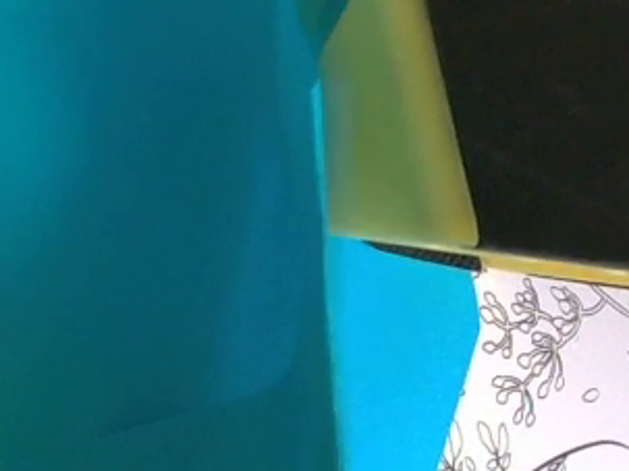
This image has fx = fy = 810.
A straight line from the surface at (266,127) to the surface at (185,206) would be 1.9 centimeters long.
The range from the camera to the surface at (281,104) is 12.7 centimeters.
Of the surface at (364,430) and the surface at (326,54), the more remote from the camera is the surface at (364,430).
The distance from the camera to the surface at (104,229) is 11.0 centimeters.
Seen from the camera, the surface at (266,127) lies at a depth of 12.6 centimeters.
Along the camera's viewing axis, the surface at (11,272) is 10.1 centimeters out.
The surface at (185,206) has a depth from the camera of 11.8 centimeters.
